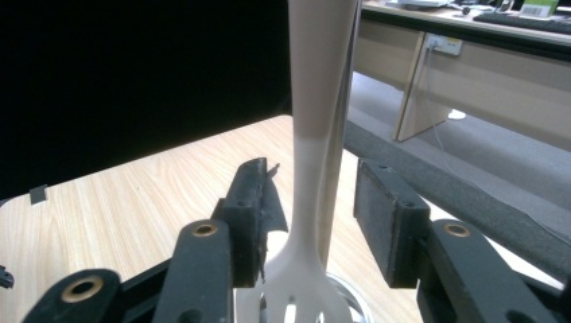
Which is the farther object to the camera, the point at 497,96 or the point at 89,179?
the point at 497,96

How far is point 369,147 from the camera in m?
1.87

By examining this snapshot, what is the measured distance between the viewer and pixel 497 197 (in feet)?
4.91

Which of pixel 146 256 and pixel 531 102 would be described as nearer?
pixel 146 256

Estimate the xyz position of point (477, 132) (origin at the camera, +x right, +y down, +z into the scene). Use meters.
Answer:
(1.339, -0.200, 2.025)

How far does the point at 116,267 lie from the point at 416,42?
169.0 cm

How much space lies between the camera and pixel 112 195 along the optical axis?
507mm

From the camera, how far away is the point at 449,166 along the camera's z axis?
5.609ft

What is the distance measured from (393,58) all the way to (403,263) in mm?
1849

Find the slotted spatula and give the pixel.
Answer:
(306, 202)

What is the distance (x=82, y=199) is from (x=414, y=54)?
1.65 m

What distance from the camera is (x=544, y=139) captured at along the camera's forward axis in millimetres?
1300

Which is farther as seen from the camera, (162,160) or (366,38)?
(366,38)

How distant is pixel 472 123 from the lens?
2130 mm

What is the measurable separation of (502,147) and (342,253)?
6.494 ft

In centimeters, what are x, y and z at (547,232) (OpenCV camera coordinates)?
(118.6, 32.1, 131.5)

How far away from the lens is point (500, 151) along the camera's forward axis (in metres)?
1.83

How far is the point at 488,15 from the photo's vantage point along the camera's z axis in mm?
1406
